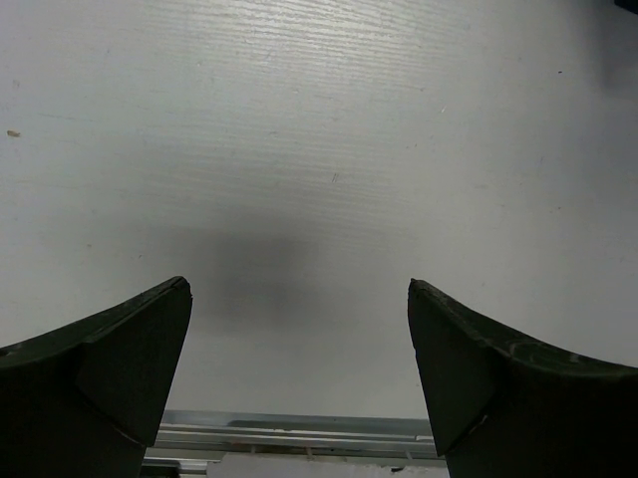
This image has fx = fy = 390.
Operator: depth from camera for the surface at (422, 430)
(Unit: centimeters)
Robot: 35.1 cm
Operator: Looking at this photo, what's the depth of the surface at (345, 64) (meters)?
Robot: 0.238 m
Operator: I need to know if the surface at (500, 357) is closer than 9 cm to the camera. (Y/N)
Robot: Y
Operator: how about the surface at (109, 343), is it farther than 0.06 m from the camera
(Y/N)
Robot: Y
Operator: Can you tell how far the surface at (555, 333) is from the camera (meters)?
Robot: 0.323 m
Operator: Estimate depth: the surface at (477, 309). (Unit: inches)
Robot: 12.1 in
